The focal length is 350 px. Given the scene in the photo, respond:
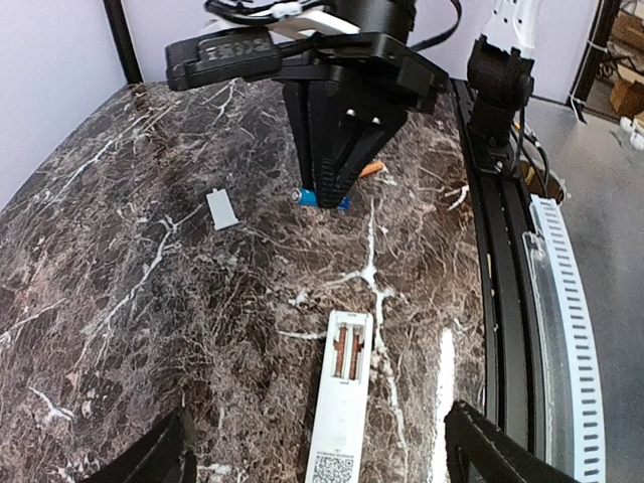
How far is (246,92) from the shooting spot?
1.879 ft

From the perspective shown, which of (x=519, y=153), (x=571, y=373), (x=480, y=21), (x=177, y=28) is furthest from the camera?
(x=177, y=28)

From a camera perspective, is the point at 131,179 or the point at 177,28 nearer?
the point at 131,179

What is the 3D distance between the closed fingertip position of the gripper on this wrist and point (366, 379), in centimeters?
15.7

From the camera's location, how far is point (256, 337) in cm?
28.3

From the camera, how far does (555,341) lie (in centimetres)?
25.8

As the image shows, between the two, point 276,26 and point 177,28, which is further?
point 177,28

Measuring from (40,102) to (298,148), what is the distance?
614 millimetres

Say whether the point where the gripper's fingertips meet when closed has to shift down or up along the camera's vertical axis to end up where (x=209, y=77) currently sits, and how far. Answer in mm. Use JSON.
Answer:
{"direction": "up", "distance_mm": 127}

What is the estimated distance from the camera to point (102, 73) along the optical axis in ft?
2.052

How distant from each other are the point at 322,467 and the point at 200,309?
0.575 ft

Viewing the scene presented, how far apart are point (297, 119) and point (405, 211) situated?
20.4 centimetres

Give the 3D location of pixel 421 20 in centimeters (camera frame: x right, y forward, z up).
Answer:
(20.1, 53.2, 41.6)

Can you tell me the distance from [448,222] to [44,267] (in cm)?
48.3

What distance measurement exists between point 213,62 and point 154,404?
0.255 metres

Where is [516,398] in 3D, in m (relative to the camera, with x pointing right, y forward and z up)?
(0.169, 0.233, -0.130)

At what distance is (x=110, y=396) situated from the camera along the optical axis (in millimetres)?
245

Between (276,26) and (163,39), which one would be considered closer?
(276,26)

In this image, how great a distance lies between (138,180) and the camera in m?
0.427

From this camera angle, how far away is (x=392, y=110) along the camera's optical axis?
0.193 metres

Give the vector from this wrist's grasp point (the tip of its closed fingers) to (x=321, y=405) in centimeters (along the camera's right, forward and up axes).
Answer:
(0.3, 13.4, -6.1)

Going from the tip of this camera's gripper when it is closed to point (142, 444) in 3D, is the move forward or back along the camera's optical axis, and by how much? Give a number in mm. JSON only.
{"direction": "back", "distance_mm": 25}

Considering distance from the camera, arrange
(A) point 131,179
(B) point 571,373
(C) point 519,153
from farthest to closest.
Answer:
(A) point 131,179
(C) point 519,153
(B) point 571,373

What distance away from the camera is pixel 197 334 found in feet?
0.936

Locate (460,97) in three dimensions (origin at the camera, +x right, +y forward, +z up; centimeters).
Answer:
(26.3, 54.4, 26.2)

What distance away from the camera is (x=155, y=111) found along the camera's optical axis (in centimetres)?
55.7

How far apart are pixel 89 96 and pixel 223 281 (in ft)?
2.015
